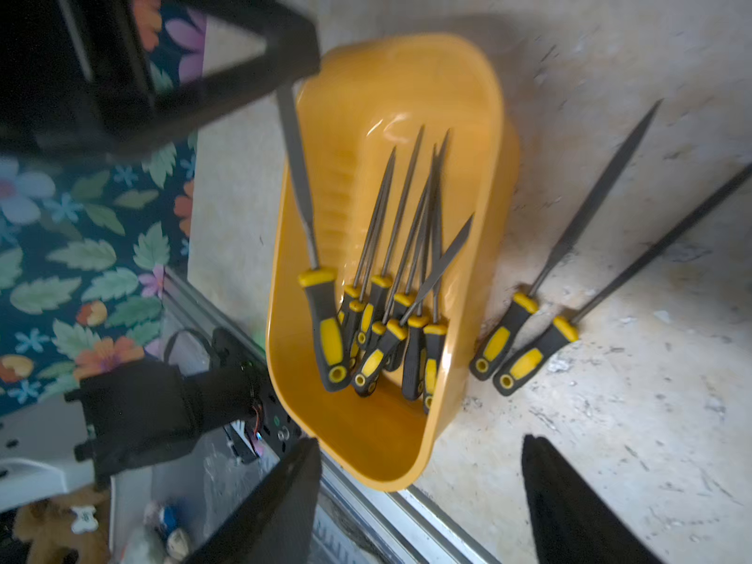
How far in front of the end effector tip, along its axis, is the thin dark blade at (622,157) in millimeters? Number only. 116
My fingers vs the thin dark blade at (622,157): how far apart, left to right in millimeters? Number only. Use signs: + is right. +108
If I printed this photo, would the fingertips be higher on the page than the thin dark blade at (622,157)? no
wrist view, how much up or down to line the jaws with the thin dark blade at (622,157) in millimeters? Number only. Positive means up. +66
